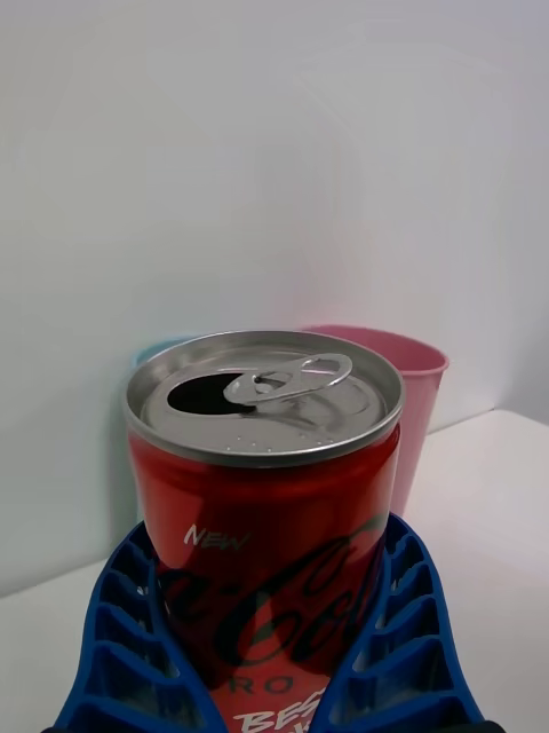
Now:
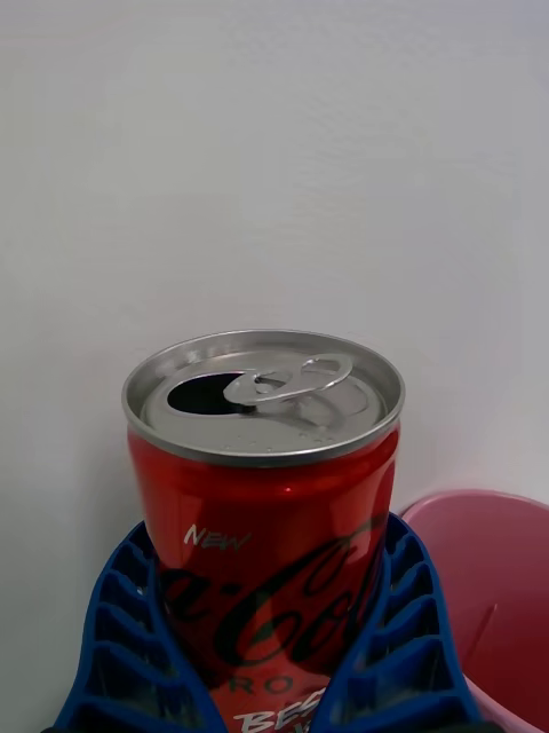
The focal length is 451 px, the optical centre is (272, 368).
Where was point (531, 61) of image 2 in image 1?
[342, 84]
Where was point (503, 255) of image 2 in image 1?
[344, 177]
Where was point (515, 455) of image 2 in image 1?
[376, 315]
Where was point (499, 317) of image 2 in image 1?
[348, 214]
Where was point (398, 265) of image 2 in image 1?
[288, 170]
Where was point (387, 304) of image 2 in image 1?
[283, 189]
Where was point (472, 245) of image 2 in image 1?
[325, 167]
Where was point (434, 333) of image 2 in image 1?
[310, 211]
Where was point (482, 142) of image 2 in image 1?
[323, 117]
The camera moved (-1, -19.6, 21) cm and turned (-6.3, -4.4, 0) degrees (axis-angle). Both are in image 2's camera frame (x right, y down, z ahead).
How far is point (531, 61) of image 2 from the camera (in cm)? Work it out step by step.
Match in image 1: (342, 84)
Lens distortion: small
Without the rotation = (342, 84) rotated by (6.3, 4.4, 0) degrees = (385, 4)
Parallax in x = 385 - 531 = -146 px
Pixels from centre = 385 - 272 = 113 px
Depth = (focal length * move right - pixels from centre * move ahead) / parallax = (451 * (-1) - 113 * 21) / (-146) = (-451 - 2373) / (-146) = -2824 / (-146) = 19.3 cm
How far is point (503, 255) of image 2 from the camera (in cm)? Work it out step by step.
Match in image 1: (344, 177)
Lens distortion: small
Without the rotation = (344, 177) rotated by (6.3, 4.4, 0) degrees = (385, 112)
Parallax in y = 112 - 255 = -143 px
Pixels from centre = 112 - 368 = -256 px
Depth = (focal length * move down - pixels from centre * move ahead) / parallax = (451 * (-19.6) - (-256) * 21) / (-143) = (-8839.6 - (-5376)) / (-143) = -3463.6 / (-143) = 24.2 cm
